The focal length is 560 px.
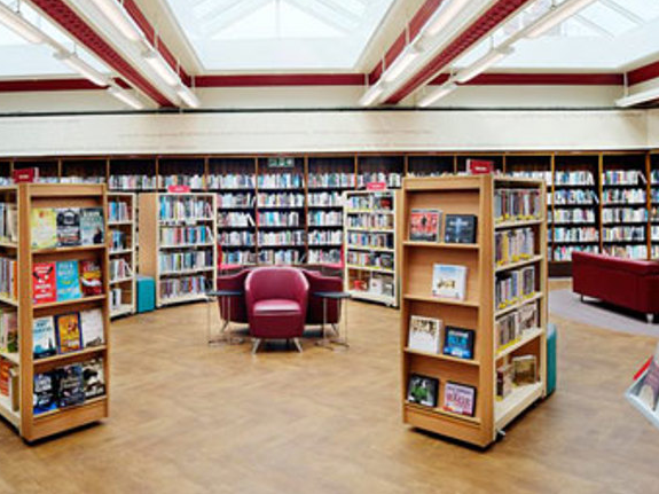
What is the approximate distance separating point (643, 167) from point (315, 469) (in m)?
11.2

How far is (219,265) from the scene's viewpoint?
10638mm

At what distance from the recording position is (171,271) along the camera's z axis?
9659 millimetres

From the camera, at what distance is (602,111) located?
37.4ft

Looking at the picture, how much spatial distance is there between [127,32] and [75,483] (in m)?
4.68

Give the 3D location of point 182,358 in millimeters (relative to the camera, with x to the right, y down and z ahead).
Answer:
(-1614, 1231, 6319)

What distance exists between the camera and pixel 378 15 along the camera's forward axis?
8164 millimetres

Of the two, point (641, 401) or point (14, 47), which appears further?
point (14, 47)

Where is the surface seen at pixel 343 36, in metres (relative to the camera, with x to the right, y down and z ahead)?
(0.28, -4.20, 11.09)

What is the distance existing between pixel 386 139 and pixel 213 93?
372 centimetres

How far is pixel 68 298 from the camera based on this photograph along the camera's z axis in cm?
427

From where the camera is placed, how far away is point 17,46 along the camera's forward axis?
11.5 m

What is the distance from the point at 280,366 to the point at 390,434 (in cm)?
210

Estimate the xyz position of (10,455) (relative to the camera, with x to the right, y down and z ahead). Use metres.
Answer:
(-2.14, 1.41, 3.95)

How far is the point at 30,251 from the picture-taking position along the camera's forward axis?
406 centimetres

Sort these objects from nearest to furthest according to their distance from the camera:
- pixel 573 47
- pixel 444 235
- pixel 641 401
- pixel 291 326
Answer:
pixel 641 401, pixel 444 235, pixel 291 326, pixel 573 47

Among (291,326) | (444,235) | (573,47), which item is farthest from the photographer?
(573,47)

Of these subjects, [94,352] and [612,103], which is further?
[612,103]

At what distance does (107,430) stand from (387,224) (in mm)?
5868

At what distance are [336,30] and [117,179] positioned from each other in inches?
212

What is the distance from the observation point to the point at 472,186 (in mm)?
3852

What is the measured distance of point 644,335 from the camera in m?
6.76

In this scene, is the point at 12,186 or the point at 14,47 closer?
the point at 12,186
